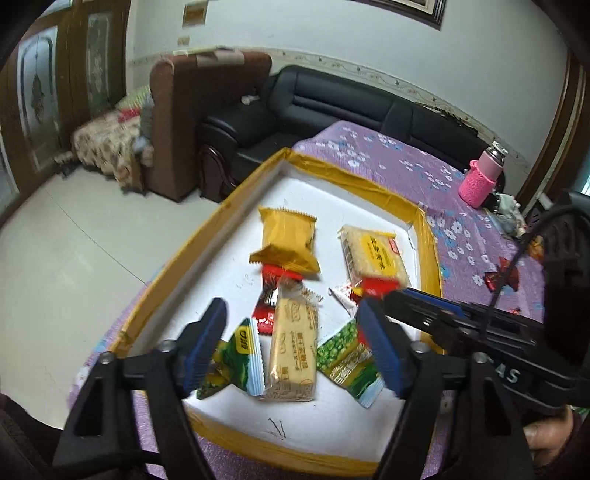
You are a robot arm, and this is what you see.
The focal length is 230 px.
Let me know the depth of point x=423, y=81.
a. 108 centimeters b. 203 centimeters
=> a
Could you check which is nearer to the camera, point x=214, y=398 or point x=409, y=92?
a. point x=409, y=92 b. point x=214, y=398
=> b
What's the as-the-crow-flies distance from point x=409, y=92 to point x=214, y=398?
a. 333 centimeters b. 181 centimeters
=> b
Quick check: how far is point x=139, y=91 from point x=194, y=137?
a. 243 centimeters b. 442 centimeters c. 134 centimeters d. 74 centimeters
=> c
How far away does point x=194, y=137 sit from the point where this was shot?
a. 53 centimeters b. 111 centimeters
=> b
